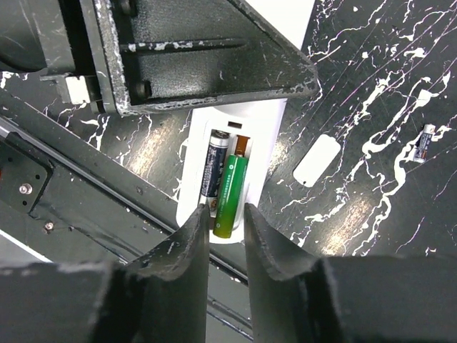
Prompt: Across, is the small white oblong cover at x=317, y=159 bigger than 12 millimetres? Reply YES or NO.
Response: YES

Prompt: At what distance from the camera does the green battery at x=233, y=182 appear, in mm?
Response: 142 millimetres

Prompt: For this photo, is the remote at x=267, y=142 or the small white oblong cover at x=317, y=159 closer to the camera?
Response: the remote

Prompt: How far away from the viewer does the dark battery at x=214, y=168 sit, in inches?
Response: 5.5 inches

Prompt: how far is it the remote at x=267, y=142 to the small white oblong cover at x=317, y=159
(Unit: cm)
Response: 19.6 centimetres

